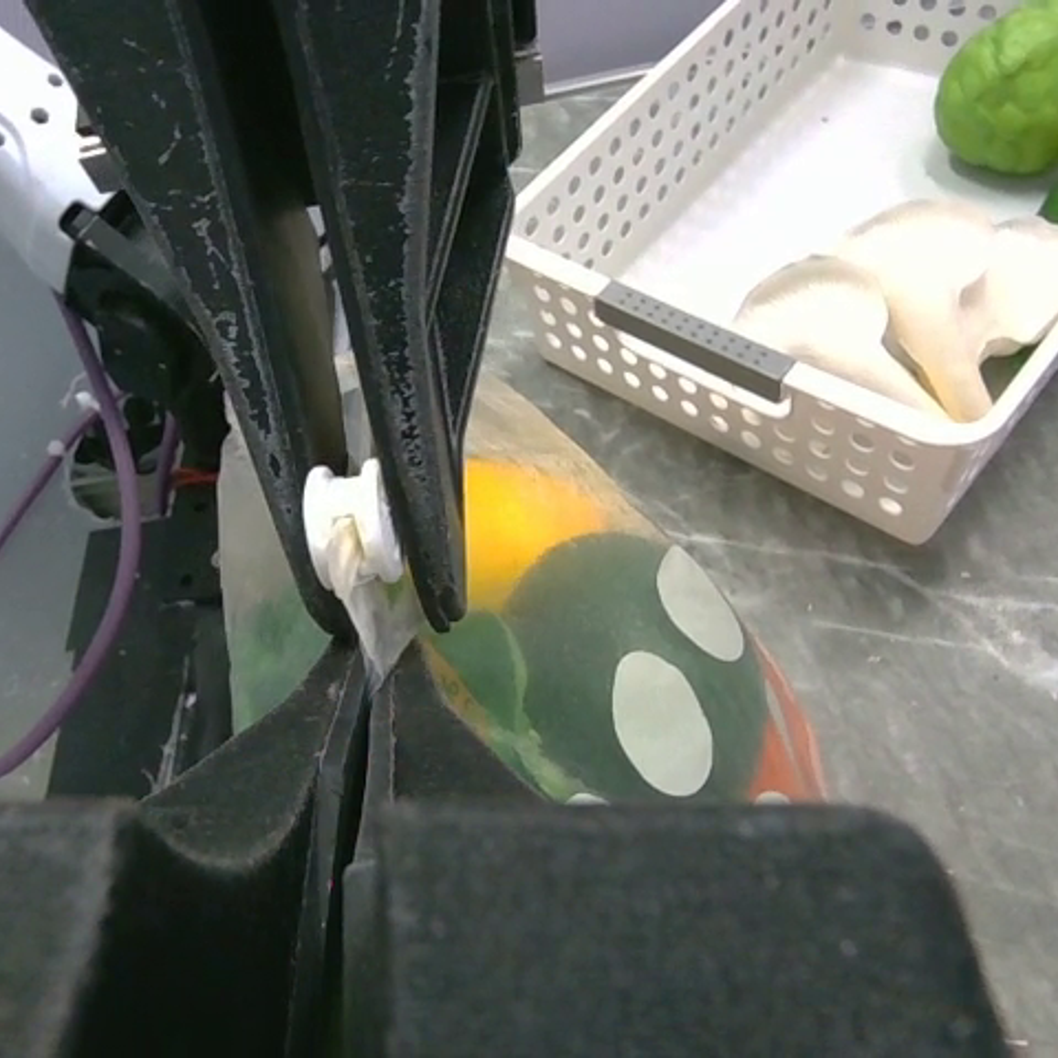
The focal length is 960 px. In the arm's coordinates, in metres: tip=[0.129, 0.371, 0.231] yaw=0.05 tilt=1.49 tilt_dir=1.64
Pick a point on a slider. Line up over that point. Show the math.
Slider: at (353, 525)
Going straight down, the gripper lands at: (377, 644)
Error right in the picture ≈ 0.006 m (measured parallel to the ground, though from here the point appears left of the landing spot)
Error up in the picture ≈ -0.001 m
Picture right, in the arm's axes = (cos(yaw), sin(yaw)) = (cos(0.05), sin(0.05)) = (0.999, 0.050)
Picture up, in the arm's axes = (-sin(yaw), cos(yaw)) = (-0.050, 0.999)
Move = error right × picture right + error up × picture up = 0.006 × (0.999, 0.050) + (-0.001) × (-0.050, 0.999) = (0.006, -0.001) m
New position = tip + move = (0.129, 0.371) + (0.006, -0.001) = (0.135, 0.370) m
Length of the move = √(0.006² + (-0.001)²) = 0.006 m
Lined up already (within 0.02 m)? 0.006 < 0.02, so yes
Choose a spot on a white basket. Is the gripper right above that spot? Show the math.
White basket: at (719, 353)
Going straight down, the gripper lands at: (377, 644)
Error right in the picture ≈ 0.083 m
Error up in the picture ≈ 0.172 m
Picture right, in the arm's axes = (cos(yaw), sin(yaw)) = (cos(0.05), sin(0.05)) = (0.999, 0.050)
Picture up, in the arm's axes = (-sin(yaw), cos(yaw)) = (-0.050, 0.999)
Move = error right × picture right + error up × picture up = 0.083 × (0.999, 0.050) + 0.172 × (-0.050, 0.999) = (0.074, 0.176) m
New position = tip + move = (0.129, 0.371) + (0.074, 0.176) = (0.203, 0.547) m
Length of the move = √(0.074² + 0.176²) = 0.191 m
Lined up (within 0.02 m)? 0.191 ≥ 0.02, so no
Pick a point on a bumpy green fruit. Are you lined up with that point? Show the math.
Bumpy green fruit: at (1032, 84)
Going straight down, the gripper lands at: (377, 644)
Error right in the picture ≈ 0.241 m
Error up in the picture ≈ 0.320 m
Picture right, in the arm's axes = (cos(yaw), sin(yaw)) = (cos(0.05), sin(0.05)) = (0.999, 0.050)
Picture up, in the arm's axes = (-sin(yaw), cos(yaw)) = (-0.050, 0.999)
Move = error right × picture right + error up × picture up = 0.241 × (0.999, 0.050) + 0.320 × (-0.050, 0.999) = (0.225, 0.332) m
New position = tip + move = (0.129, 0.371) + (0.225, 0.332) = (0.354, 0.703) m
Length of the move = √(0.225² + 0.332²) = 0.401 m
Lined up (within 0.02 m)? 0.401 ≥ 0.02, so no
